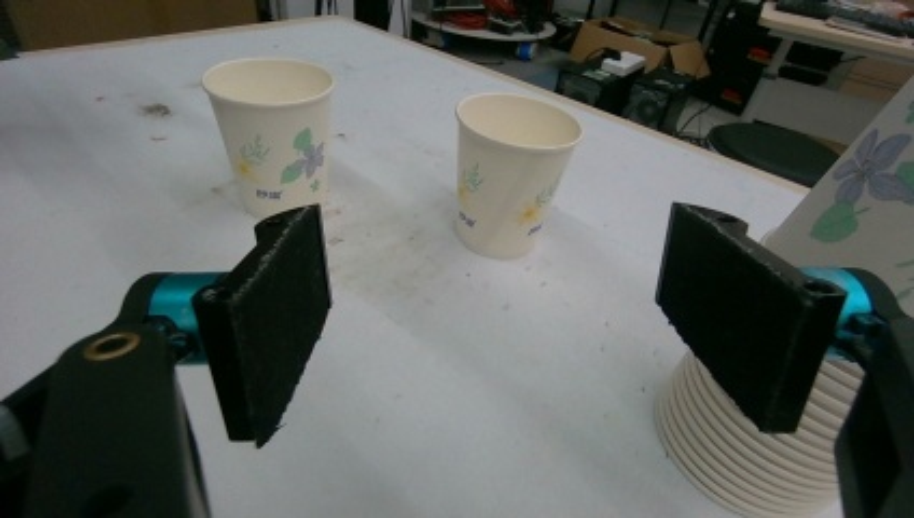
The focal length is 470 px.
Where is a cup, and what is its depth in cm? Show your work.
Position in the image: (268, 152)
Endpoints: (225, 145), (329, 117)
Span in the image = sqrt((329 - 225)^2 + (145 - 117)^2) = 108 px
Physical span: about 5.9 cm
Distance from the camera = focal length * physical span / span in the image = 470 * 5.9 / 108 = 25.7 cm
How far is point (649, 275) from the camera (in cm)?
29.6
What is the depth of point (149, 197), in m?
0.298
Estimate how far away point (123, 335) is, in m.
0.067
